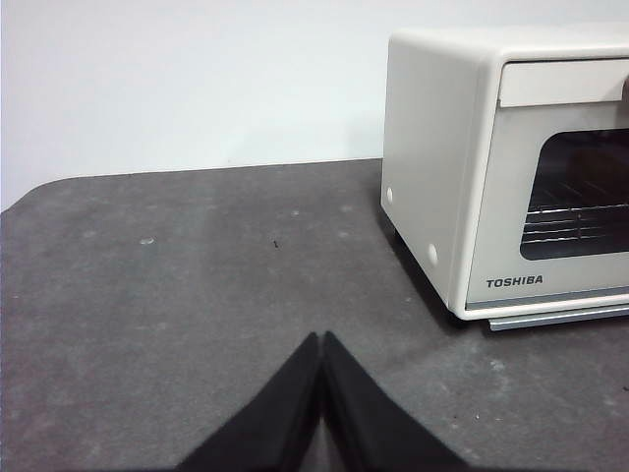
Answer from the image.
- dist the surface at column 570, row 439 to the oven at pixel column 462, row 167?
- 17.3 centimeters.
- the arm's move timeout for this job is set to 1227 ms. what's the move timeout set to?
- 1227 ms
- Straight-line distance, the surface at column 542, row 419 to the surface at column 260, row 50?
- 59.0 centimeters.
- What depth does the camera see the surface at column 195, row 455 at?
- 7.1 centimeters.
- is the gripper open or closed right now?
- it looks closed
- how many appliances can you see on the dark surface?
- just one
- Quick one: depth of the surface at column 542, row 419?
- 27.4 centimeters.
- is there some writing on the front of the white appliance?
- yes, there's a brand name printed on its front.
